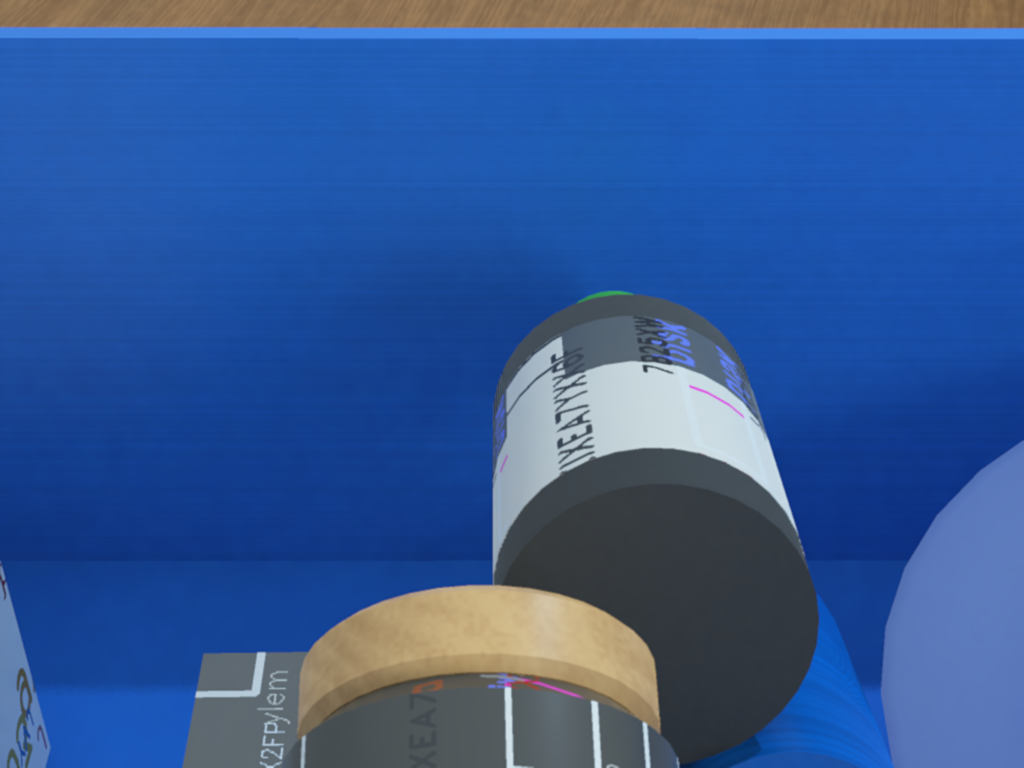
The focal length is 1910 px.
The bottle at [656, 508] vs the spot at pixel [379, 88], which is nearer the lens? The bottle at [656, 508].
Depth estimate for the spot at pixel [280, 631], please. 54.1 cm.
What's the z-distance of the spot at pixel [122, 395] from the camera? 53.2 cm.
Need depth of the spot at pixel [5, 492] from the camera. 55.1 cm.
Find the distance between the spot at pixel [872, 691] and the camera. 52.2 cm.
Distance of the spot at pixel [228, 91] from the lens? 47.9 cm.
